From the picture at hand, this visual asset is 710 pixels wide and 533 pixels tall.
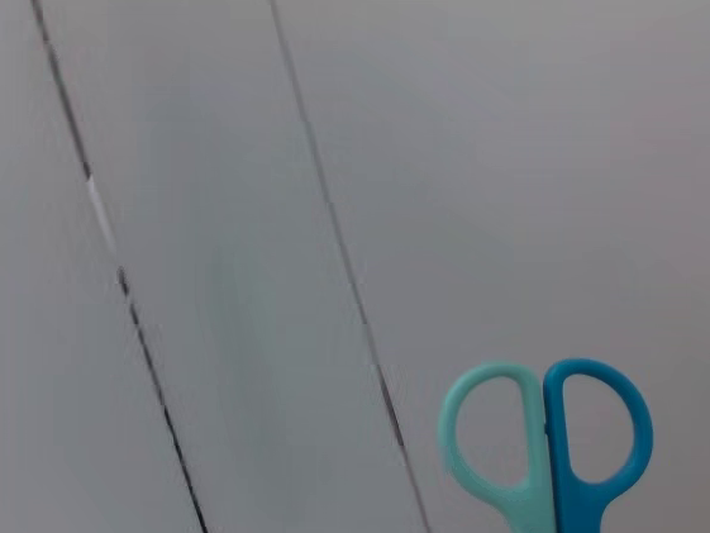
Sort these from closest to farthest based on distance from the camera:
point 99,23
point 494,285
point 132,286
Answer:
point 494,285 < point 99,23 < point 132,286

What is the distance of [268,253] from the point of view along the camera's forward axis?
58.3 cm

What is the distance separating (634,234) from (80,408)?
61.9 centimetres

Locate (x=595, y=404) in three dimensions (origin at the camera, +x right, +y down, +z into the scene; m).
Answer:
(0.125, 0.072, 0.398)

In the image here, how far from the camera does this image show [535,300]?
40.0 cm

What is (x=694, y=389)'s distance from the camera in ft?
1.16

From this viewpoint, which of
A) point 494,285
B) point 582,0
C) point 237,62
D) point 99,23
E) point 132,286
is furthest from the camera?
point 132,286

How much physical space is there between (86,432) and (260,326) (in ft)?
0.93

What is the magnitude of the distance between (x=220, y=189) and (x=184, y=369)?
233mm

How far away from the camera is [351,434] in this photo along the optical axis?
1.875ft

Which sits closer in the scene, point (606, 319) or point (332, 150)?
point (606, 319)

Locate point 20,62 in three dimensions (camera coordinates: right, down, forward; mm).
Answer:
(-321, -196, 754)

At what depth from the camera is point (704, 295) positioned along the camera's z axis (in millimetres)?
340

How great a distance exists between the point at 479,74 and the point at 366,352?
0.21 metres

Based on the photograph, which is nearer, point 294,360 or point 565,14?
point 565,14

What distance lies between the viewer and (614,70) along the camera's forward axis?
1.118 ft

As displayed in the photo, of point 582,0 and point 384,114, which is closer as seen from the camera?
point 582,0

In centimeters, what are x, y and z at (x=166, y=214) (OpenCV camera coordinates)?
(-16.8, -4.6, 69.2)

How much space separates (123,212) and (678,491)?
1.865 ft

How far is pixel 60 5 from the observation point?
0.73 m

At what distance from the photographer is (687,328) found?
13.65 inches

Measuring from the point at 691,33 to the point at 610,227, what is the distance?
91 millimetres

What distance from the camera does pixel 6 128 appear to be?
2.460 ft
